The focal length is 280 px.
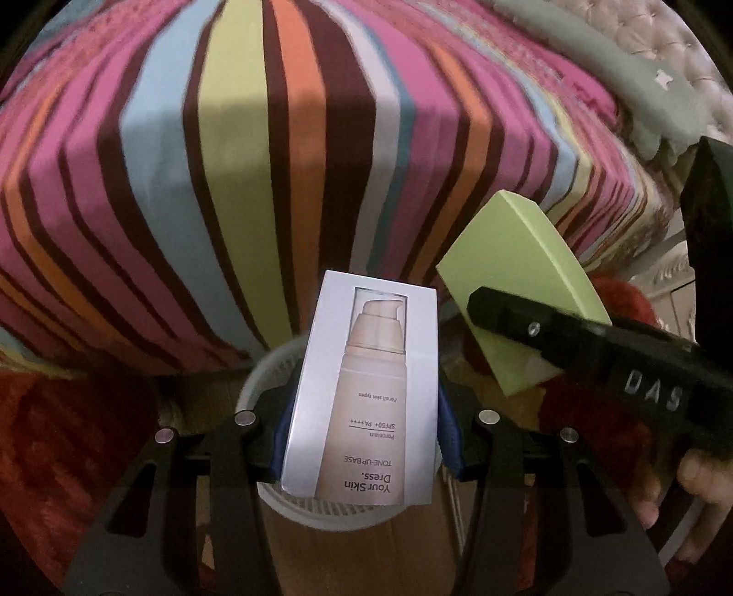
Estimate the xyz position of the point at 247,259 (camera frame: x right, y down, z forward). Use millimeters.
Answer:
(-78, -25, 173)

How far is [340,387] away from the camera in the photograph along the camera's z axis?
83 mm

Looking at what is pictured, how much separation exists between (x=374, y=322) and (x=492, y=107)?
0.503 feet

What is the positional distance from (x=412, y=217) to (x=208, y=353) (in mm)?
261

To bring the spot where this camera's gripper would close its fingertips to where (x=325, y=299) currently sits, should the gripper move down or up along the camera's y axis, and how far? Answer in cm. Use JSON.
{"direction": "up", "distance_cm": 3.4}

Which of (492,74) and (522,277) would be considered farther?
(492,74)

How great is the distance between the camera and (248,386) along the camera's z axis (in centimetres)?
26.7

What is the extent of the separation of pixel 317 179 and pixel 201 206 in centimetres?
6.4

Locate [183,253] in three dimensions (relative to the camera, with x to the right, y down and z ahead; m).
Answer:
(-0.112, -0.027, 0.145)

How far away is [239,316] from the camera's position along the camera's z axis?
23.1 centimetres

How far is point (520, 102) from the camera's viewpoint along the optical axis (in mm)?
150

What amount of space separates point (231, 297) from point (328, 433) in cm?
16.4

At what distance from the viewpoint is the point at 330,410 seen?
78 mm

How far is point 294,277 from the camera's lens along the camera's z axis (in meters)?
0.208

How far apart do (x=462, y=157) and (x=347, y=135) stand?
73 millimetres

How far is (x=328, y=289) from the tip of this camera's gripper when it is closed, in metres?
0.049

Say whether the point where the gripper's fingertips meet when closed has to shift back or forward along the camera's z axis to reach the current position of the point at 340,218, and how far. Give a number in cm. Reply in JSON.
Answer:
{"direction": "forward", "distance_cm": 3.9}

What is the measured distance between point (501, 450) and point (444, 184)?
157 millimetres

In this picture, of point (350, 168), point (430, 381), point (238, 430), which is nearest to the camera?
point (238, 430)

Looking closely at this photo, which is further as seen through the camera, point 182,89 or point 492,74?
point 492,74

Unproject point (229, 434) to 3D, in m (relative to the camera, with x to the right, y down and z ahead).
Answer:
(-0.037, 0.037, 0.064)

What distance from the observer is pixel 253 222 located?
0.486 feet

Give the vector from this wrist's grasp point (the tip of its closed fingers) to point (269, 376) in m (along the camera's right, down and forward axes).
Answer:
(-0.113, 0.057, 0.178)

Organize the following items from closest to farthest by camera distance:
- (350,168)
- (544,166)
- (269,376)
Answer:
(350,168)
(544,166)
(269,376)

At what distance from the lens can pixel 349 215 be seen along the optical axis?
16.9cm

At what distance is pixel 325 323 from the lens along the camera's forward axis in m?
0.095

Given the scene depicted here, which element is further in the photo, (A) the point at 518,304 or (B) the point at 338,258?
(B) the point at 338,258
